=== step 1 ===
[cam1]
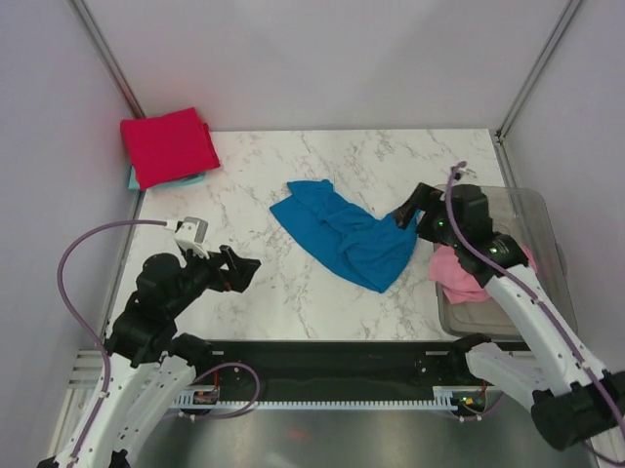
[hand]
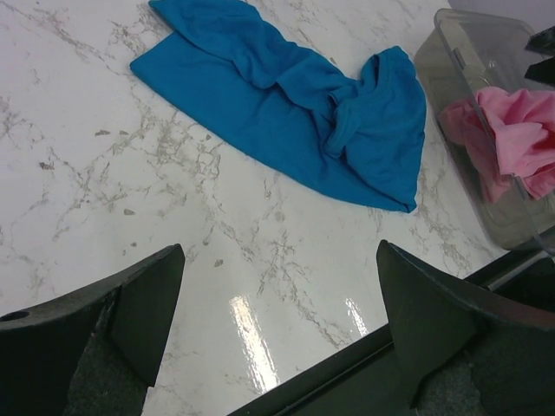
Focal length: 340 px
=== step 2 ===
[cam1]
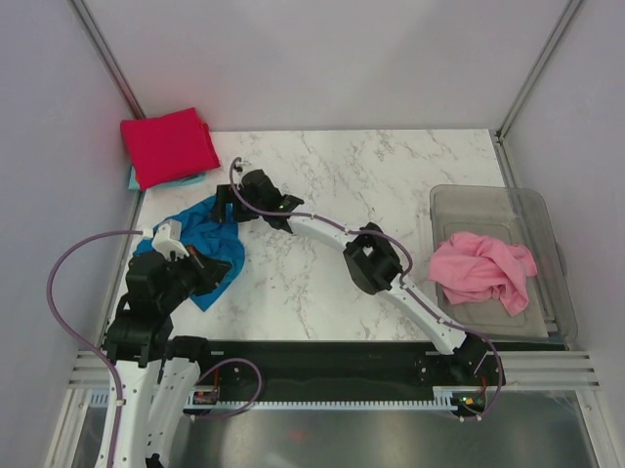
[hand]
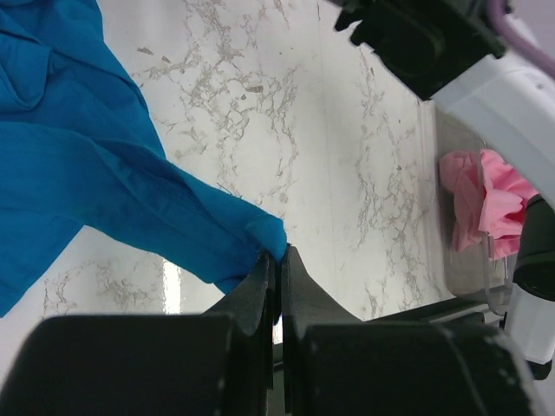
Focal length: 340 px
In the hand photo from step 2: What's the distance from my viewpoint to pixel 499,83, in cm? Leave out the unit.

22

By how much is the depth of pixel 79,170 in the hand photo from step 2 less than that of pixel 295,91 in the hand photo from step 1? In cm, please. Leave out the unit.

22

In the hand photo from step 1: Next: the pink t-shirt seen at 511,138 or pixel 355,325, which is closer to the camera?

pixel 355,325

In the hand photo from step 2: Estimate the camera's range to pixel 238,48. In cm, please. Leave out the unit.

40

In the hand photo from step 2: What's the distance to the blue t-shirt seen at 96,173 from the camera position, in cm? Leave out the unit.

23

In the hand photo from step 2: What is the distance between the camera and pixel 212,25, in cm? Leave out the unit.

38

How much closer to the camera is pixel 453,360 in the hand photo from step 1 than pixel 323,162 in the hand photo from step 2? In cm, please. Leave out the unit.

38

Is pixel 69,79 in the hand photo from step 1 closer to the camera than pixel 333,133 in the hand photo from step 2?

Yes

